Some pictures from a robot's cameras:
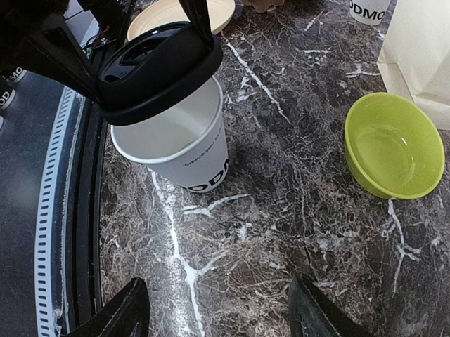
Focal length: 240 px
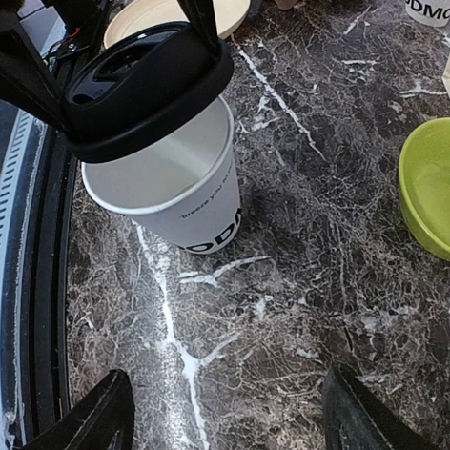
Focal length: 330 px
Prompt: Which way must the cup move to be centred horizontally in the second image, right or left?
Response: left

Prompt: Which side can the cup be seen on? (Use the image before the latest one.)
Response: right

